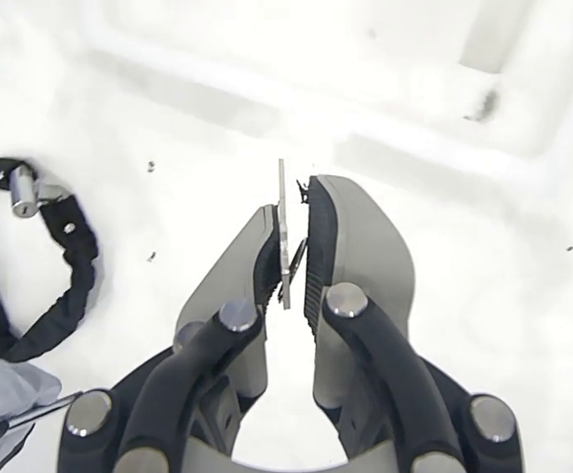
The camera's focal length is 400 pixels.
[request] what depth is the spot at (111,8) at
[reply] 241 mm
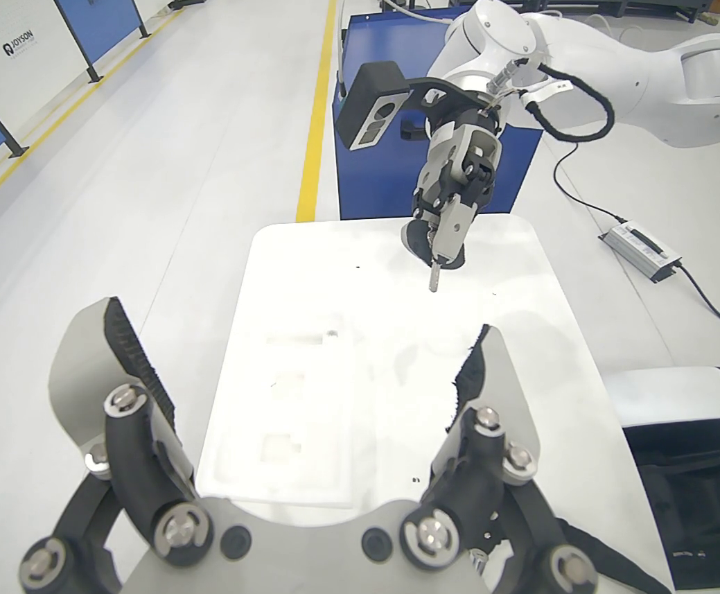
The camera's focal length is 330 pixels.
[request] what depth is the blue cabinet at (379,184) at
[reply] 777 mm
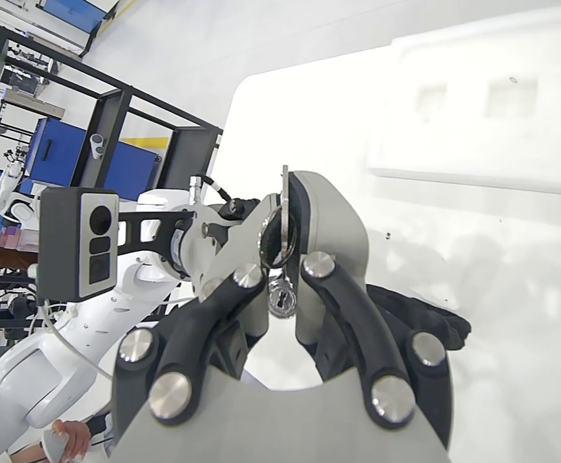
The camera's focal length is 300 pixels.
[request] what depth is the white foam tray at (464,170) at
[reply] 325 mm
